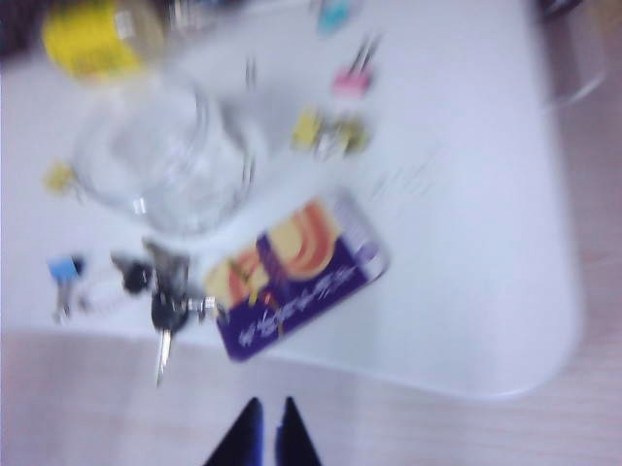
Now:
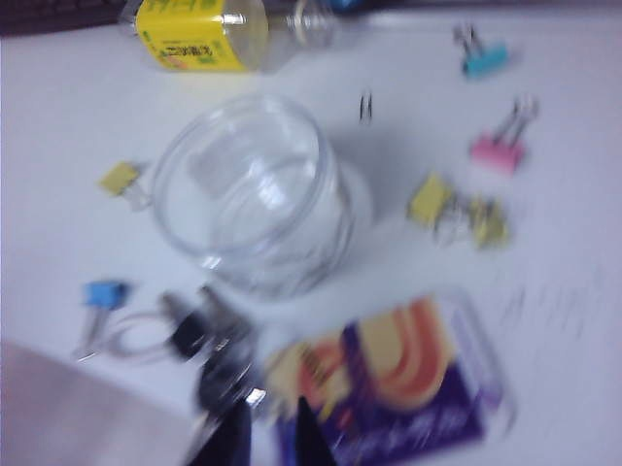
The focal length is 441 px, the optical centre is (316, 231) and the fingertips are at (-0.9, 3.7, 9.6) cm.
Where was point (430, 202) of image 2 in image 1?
[306, 130]
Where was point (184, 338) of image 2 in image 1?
[132, 278]
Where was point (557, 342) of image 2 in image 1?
[412, 202]
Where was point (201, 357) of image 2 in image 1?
[151, 291]
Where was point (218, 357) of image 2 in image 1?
[163, 286]
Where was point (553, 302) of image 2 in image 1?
[406, 176]
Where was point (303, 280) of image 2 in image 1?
[222, 214]
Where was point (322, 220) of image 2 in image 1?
[225, 165]
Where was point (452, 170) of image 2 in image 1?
[320, 104]
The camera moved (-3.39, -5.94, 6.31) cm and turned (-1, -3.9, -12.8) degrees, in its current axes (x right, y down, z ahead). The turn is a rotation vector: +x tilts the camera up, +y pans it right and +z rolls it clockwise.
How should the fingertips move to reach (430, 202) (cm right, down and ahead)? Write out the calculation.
Match in image 1: (306, 130)
Lens distortion: small
Without the rotation = (306, 130) rotated by (1, 3.9, 12.8) degrees = (359, 125)
Disparity in y = 125 - 202 = -77 px
Pixels from centre = 125 - 231 = -106 px
Depth = (focal length × move down - pixels from centre × move ahead) / disparity = (441 × (-5.94) - (-106) × 6.31) / (-77) = (-2619.54 - (-668.86)) / (-77) = -1950.68 / (-77) = 25.3 cm
Right of the camera = (x - centre x) × depth / focal length = (430 - 316) × 25.3 / 441 = 6.5 cm
Down from the camera = (y - centre y) × depth / focal length = (202 - 231) × 25.3 / 441 = -1.7 cm
Offset = (right, down, depth) - fingertips = (6.5, -1.7, 25.3) - (-0.9, 3.7, 9.6) = (7.4, -5.4, 15.7) cm
Would closing now pinch that exact spot? no
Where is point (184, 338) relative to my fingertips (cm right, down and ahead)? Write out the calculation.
Match in image 1: (132, 278)
Lens distortion: small
Without the rotation = (132, 278) rotated by (1, 3.9, 12.8) degrees = (161, 232)
Disparity in y = 232 - 338 = -106 px
Pixels from centre = 232 - 231 = 1 px
Depth = (focal length × move down - pixels from centre × move ahead) / disparity = (441 × (-5.94) - 1 × 6.31) / (-106) = (-2619.54 - 6.31) / (-106) = -2625.85 / (-106) = 24.8 cm
Right of the camera = (x - centre x) × depth / focal length = (184 - 316) × 24.8 / 441 = -7.4 cm
Down from the camera = (y - centre y) × depth / focal length = (338 - 231) × 24.8 / 441 = 6.0 cm
Offset = (right, down, depth) - fingertips = (-7.4, 6.0, 24.8) - (-0.9, 3.7, 9.6) = (-6.5, 2.3, 15.2) cm
Would closing now pinch that exact spot? no
